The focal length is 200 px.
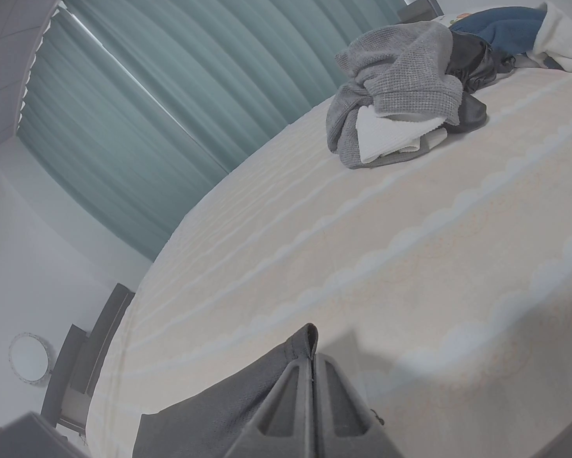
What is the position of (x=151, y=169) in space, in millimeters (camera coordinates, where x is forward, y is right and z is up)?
(1603, -1177, 543)

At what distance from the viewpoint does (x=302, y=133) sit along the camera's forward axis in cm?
62.3

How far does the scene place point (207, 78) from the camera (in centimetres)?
118.1

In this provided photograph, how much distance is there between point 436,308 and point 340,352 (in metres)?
0.063

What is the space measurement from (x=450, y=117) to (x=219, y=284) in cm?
33.7

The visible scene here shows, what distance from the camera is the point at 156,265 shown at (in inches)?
37.29

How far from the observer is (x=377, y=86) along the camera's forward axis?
17.1cm

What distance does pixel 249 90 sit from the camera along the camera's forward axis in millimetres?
1230

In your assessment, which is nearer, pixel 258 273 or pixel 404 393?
pixel 404 393

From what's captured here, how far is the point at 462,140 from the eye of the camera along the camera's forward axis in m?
0.150

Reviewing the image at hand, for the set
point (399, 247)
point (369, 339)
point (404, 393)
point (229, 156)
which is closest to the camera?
point (404, 393)

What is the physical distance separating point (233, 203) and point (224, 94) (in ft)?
3.695

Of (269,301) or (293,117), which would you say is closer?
(269,301)

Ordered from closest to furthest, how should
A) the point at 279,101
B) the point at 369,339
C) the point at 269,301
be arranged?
the point at 369,339 → the point at 269,301 → the point at 279,101

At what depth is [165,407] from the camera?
17.5 centimetres

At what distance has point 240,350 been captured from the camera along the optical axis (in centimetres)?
16.4

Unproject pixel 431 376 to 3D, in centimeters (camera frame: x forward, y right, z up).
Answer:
(6.5, 6.9, -6.9)

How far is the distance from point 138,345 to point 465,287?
605 millimetres

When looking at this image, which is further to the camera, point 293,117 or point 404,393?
point 293,117

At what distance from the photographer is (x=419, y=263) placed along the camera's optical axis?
0.110m

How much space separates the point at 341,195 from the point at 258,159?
2.323 ft

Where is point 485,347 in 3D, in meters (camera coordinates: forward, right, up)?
(0.056, 0.092, -0.052)

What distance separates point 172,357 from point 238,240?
0.208m
